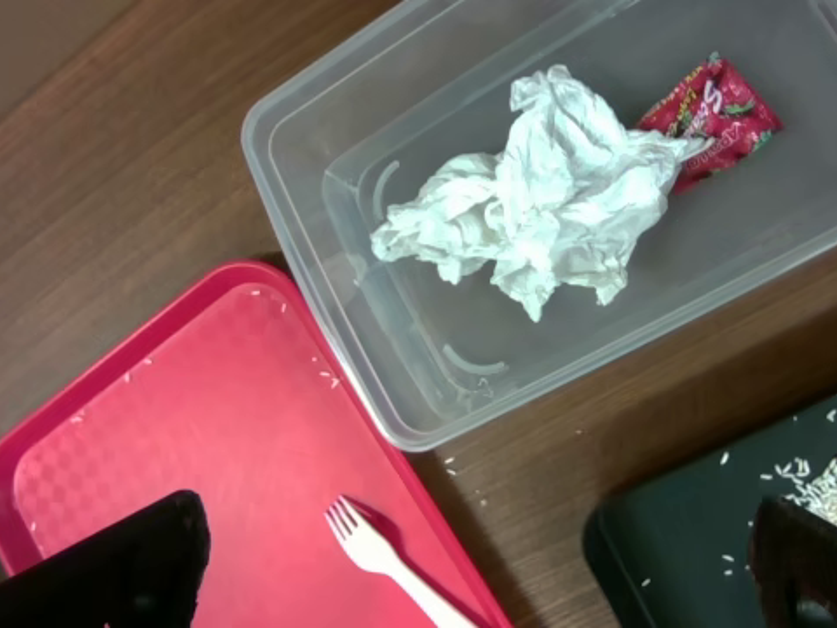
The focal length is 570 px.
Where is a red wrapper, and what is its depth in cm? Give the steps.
Pixel: (714, 107)
Opposite edges: (672, 91), (733, 162)
Span in pixels = √((733 - 672)² + (162 - 91)²) = 94 px
True span ≈ 5.2 cm
Depth = focal length · true span / span in pixels = 570 · 5.2 / 94 = 31.5 cm
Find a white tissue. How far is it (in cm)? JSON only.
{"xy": [546, 206], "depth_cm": 30.4}
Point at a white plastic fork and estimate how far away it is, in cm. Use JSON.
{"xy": [365, 543], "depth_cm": 35.5}
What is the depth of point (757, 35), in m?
0.318
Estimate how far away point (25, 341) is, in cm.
41.8
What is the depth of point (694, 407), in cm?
32.5
